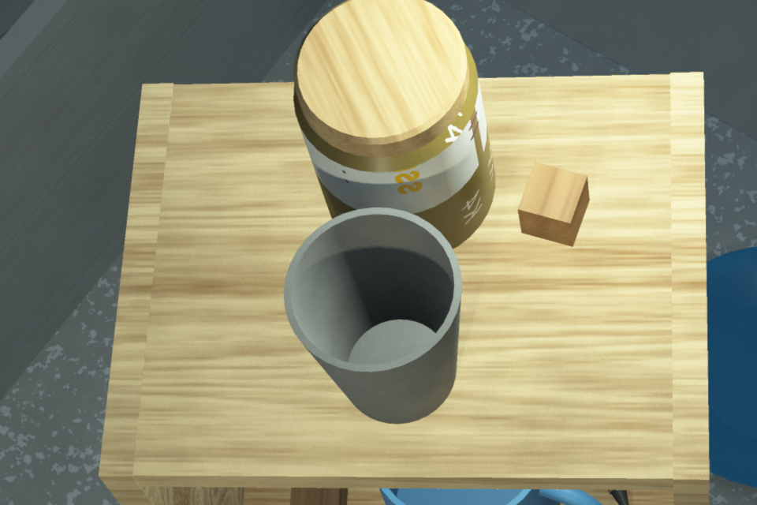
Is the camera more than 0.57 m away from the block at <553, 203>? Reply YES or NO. YES.
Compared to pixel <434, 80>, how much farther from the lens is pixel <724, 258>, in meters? 0.81 m.
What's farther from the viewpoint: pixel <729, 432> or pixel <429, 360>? Pixel <729, 432>.
